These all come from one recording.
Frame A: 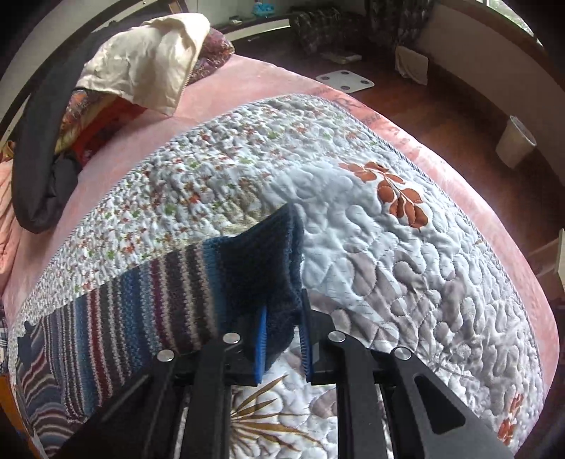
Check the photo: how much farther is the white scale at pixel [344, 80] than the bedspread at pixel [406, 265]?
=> About 0.807 m
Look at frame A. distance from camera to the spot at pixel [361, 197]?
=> About 0.172 m
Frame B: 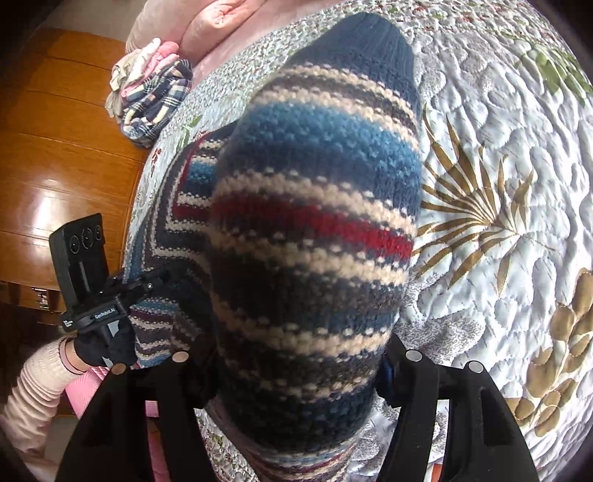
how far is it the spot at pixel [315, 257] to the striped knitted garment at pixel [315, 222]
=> About 0.010 m
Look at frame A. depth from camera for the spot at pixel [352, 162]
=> About 0.198 m
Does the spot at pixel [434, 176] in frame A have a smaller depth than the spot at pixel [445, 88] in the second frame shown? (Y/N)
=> N
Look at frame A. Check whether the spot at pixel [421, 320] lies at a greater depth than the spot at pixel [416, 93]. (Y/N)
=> N
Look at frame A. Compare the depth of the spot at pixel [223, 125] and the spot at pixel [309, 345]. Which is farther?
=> The spot at pixel [223, 125]
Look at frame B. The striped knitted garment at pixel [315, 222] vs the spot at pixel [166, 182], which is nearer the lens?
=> The striped knitted garment at pixel [315, 222]
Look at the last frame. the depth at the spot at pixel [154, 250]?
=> About 0.172 m
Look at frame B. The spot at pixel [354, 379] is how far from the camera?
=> About 0.070 m
